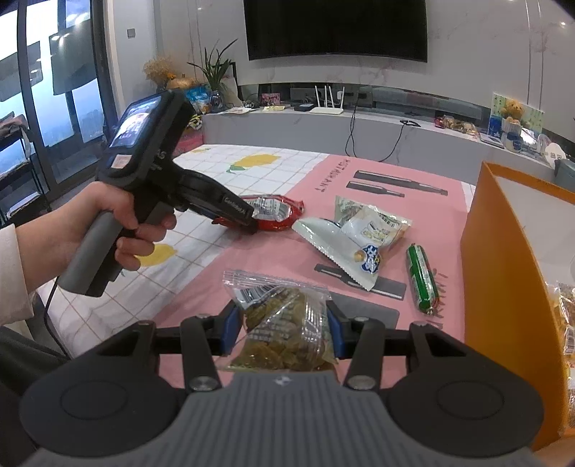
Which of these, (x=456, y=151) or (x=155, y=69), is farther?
(x=155, y=69)

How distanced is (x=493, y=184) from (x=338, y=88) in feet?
5.208

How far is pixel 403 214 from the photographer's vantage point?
1.149 ft

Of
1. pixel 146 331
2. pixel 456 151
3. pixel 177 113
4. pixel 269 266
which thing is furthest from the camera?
pixel 456 151

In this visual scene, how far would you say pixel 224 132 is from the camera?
1.795 m

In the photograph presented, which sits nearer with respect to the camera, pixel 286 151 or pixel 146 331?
pixel 146 331

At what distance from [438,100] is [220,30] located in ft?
5.286

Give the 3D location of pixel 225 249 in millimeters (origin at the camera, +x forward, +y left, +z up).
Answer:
(319, 69, -9)

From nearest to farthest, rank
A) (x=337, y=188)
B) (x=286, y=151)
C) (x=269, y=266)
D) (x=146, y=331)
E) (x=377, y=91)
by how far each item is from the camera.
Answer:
(x=146, y=331) → (x=269, y=266) → (x=337, y=188) → (x=286, y=151) → (x=377, y=91)

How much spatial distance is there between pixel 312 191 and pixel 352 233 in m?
0.182

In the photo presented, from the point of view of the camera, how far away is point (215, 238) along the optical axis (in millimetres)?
337

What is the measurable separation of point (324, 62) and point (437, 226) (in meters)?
1.576

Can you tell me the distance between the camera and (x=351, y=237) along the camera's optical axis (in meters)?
0.255

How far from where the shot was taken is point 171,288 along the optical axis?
0.891ft

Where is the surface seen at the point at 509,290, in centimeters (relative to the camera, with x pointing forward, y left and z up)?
(13.0, -15.0, -3.3)

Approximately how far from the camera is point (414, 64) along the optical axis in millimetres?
1186

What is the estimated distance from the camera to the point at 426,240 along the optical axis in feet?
0.992

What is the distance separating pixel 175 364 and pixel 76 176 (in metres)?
2.523

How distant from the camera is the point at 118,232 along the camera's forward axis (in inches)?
7.41

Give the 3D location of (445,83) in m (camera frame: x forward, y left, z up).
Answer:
(1.166, -0.946, 0.924)

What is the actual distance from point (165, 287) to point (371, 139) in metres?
1.403

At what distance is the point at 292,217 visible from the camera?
1.065ft

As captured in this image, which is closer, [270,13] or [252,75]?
[270,13]
